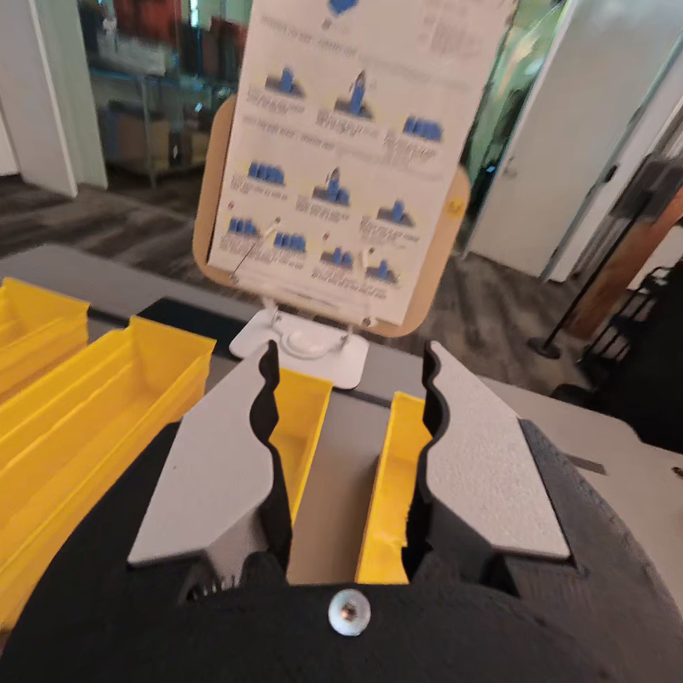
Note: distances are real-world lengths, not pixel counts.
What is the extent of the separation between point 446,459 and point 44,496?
16.70 inches

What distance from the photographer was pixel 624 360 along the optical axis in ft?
2.542

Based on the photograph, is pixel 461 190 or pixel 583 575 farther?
pixel 461 190

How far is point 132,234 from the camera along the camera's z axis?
8.431 feet

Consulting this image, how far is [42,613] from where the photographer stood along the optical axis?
0.171 feet

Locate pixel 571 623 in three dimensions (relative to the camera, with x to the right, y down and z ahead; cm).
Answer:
(3.5, 4.3, 4.7)

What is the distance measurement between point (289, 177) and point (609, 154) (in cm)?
415.4

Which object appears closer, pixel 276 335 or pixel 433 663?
pixel 433 663

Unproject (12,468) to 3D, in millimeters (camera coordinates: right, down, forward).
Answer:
(-286, 112, 306)

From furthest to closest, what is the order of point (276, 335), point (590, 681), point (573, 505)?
point (276, 335) > point (573, 505) > point (590, 681)

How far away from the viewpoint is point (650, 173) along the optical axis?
191.4cm

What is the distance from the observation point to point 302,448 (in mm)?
450

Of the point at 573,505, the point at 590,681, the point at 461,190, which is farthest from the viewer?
the point at 461,190

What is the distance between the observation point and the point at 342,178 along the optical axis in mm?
465

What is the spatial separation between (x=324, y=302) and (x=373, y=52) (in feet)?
0.971

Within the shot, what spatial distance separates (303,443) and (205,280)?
2.025m

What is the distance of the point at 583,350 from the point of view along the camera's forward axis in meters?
2.650

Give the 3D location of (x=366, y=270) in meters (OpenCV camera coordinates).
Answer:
(0.036, -0.093, 0.482)

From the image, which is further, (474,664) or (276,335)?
(276,335)

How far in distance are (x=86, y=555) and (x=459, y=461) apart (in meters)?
0.074

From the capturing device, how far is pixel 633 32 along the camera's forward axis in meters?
2.962

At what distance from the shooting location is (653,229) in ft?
7.618

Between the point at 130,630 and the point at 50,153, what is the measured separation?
3.713 m
